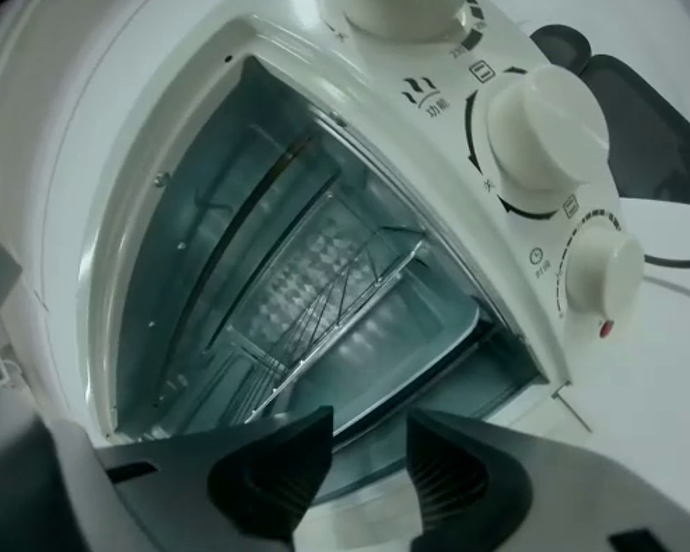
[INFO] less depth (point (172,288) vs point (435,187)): Point (435,187).
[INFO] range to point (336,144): 8.2 cm.
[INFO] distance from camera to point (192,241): 11.2 cm.
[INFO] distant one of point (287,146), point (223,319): Point (223,319).
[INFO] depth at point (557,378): 7.6 cm.
